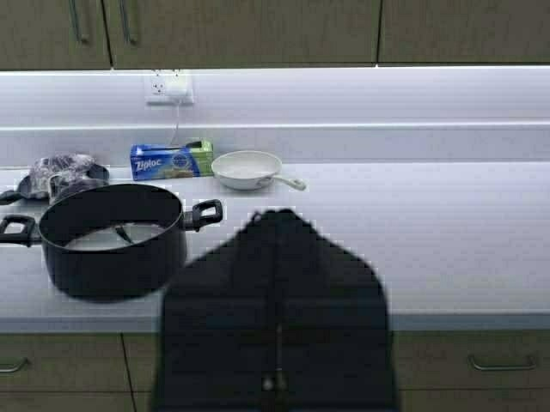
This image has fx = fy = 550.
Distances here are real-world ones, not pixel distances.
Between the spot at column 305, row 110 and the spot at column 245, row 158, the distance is 0.18 meters.
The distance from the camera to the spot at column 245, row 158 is 1.33 meters.
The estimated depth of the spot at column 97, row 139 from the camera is 1.33 meters.
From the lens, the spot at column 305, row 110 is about 1.33 meters away.
